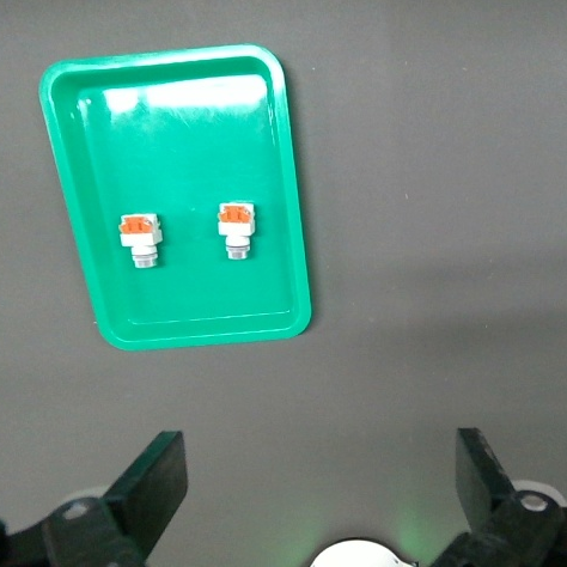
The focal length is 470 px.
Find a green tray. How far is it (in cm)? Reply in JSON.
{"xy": [181, 317], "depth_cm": 59.3}
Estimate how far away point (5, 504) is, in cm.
67.3
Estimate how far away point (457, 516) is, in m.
0.681
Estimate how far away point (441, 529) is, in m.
0.688
